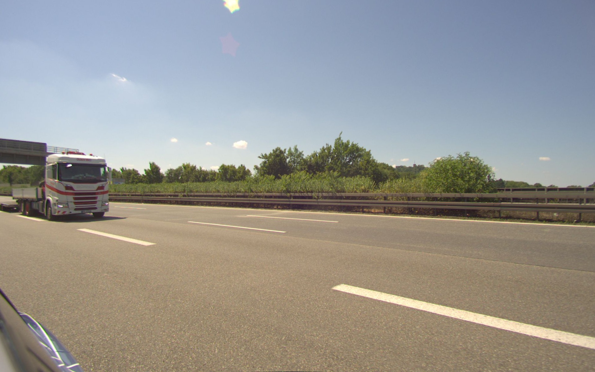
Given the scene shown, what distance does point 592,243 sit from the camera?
780 centimetres

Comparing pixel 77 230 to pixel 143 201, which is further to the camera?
pixel 143 201

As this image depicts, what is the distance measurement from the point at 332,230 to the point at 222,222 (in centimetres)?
562

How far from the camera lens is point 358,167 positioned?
4212cm

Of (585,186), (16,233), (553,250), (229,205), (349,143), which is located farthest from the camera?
(349,143)

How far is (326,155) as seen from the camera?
45.2 metres

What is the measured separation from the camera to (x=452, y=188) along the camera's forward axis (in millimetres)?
15177

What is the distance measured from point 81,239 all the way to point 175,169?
62.7 meters

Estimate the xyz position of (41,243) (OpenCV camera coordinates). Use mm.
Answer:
(-7479, 1684, 9218)

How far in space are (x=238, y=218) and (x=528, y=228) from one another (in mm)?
12156

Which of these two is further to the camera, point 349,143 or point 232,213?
point 349,143

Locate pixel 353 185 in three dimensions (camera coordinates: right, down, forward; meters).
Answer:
(3.65, 0.02, 18.74)

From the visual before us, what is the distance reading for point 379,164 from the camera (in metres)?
41.3

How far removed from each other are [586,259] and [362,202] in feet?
38.2

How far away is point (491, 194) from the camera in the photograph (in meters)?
13.7

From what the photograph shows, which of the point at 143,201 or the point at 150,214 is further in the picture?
the point at 143,201

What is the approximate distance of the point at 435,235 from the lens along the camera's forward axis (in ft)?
30.7

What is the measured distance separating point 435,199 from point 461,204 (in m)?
1.35

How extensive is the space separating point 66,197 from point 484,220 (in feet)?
70.7

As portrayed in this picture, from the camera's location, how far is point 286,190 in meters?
21.5

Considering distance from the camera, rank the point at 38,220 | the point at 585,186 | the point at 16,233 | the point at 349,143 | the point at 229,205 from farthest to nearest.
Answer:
the point at 349,143, the point at 229,205, the point at 38,220, the point at 585,186, the point at 16,233

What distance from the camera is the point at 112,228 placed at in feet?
41.5

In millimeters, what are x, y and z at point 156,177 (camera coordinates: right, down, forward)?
(-33968, -1848, 77245)
